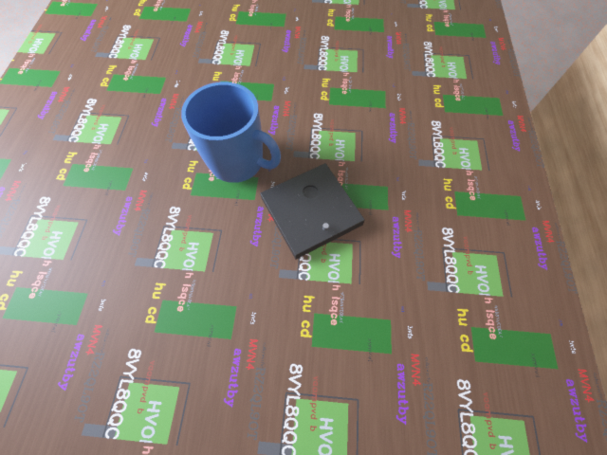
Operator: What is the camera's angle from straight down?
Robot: 24 degrees
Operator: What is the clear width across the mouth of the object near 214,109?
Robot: 7.0 cm
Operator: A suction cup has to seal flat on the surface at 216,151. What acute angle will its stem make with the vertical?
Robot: 89 degrees
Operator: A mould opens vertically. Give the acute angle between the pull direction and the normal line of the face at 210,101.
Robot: 89 degrees
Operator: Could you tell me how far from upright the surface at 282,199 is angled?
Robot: 90 degrees
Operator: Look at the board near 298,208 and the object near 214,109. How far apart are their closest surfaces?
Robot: 1.9 cm
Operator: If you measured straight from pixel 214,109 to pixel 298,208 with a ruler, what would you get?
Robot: 14.9 cm
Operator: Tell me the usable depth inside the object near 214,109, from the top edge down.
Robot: 8.1 cm
